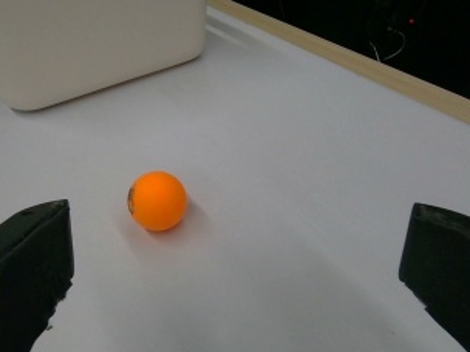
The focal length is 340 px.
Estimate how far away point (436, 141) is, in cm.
29.8
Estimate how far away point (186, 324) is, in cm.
18.9
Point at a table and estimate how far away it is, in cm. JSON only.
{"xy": [308, 192], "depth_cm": 25.8}
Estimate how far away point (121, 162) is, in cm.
28.6
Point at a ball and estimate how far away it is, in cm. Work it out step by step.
Location: (156, 203)
Edge pixels: (136, 179), (180, 223)
Size in the image = sqrt((180 - 136)**2 + (223 - 179)**2) = 62 px
True size ~ 4.1 cm
Depth = focal length * true size / size in the image = 340 * 4.1 / 62 = 22.5 cm
